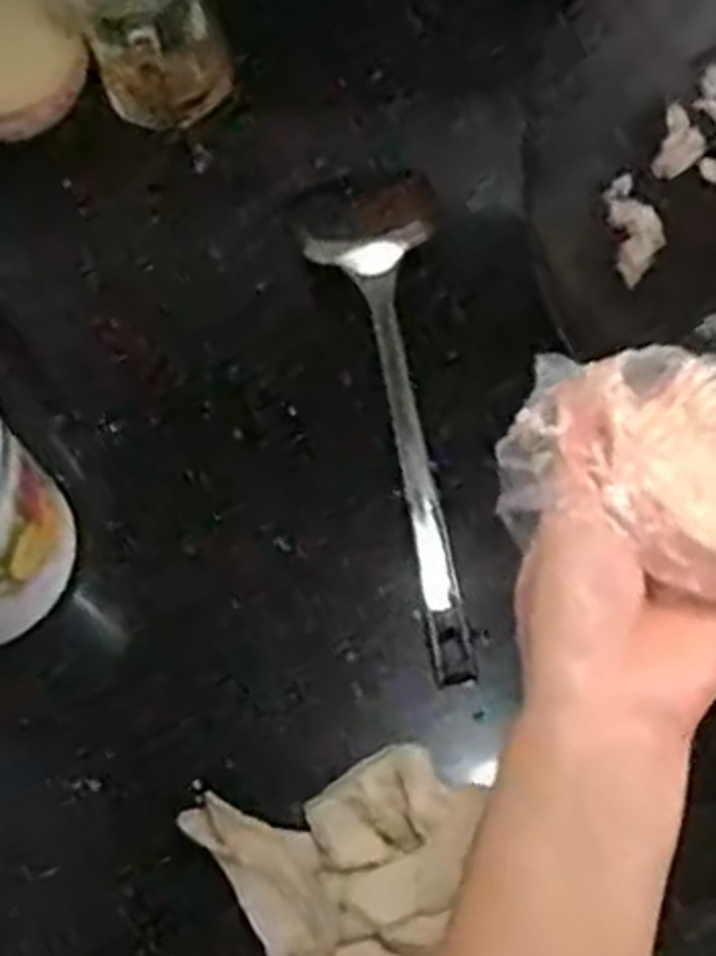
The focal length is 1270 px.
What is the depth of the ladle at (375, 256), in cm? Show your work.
Opposite edges: (319, 185), (473, 682)
Physical size ~ 28.7 cm
Apparent size = sqrt((473 - 319)**2 + (682 - 185)**2) = 520 px
Distance = focal length * physical size / apparent size = 1270 * 28.7 / 520 = 70.1 cm
